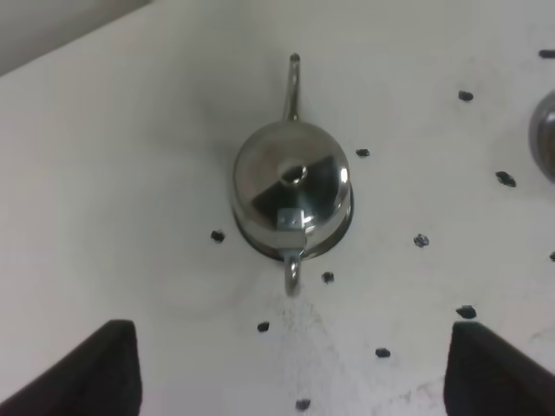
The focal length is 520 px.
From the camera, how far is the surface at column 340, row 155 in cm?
about 34.5 cm

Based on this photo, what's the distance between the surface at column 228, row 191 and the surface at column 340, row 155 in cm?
about 12.3 cm

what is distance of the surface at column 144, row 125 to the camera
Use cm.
about 44.9 cm

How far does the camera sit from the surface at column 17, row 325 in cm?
about 42.1 cm

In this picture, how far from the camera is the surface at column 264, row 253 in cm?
about 42.0 cm

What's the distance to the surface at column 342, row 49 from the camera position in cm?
about 45.4 cm

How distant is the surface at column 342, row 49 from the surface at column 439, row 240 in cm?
about 18.1 cm

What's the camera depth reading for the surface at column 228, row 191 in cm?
about 43.5 cm

